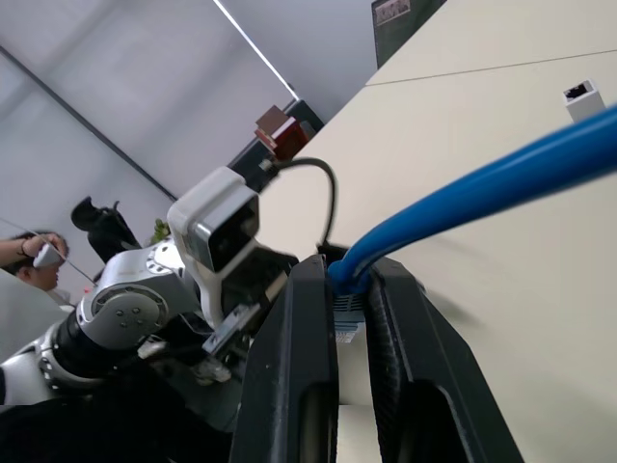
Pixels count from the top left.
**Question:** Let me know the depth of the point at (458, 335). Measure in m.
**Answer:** 0.067 m

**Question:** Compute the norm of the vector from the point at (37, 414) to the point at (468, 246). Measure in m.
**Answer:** 0.348 m

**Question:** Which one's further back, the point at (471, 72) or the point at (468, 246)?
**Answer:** The point at (471, 72)

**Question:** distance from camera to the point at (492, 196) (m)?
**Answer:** 0.052 m

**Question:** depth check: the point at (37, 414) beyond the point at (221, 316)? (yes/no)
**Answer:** Yes

